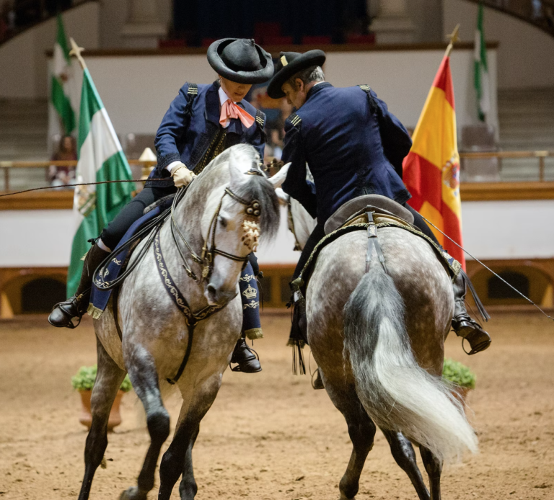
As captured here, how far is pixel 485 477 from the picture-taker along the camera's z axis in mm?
9820

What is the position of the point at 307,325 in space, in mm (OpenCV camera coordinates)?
(160, 394, 7574)

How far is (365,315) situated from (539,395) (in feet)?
29.4

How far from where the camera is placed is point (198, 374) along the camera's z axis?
7355mm

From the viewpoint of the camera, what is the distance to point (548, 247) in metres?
24.5

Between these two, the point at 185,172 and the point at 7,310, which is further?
the point at 7,310

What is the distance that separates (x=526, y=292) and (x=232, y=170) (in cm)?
2097

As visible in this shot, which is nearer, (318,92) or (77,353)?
(318,92)

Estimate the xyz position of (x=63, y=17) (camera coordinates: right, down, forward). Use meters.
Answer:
(-5.27, -5.75, 35.81)

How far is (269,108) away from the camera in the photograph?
30.9 metres

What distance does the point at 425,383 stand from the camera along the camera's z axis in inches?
245

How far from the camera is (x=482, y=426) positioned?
12680 mm

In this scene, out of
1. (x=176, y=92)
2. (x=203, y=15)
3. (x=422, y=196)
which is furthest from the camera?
(x=203, y=15)

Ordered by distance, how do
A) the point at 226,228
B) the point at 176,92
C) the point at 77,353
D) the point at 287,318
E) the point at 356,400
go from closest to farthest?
the point at 226,228
the point at 356,400
the point at 77,353
the point at 287,318
the point at 176,92

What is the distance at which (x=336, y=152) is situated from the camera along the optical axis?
25.8 ft

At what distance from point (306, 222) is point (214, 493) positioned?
2115mm

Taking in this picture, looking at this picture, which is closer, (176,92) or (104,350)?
(104,350)

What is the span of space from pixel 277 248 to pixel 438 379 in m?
17.8

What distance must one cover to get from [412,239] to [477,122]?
25.3m

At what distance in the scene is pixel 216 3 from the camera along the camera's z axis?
37.8 m

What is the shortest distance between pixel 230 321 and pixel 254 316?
28.2 inches

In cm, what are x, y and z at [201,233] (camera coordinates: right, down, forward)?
(-36, -8, 686)

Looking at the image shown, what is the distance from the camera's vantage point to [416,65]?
102 feet
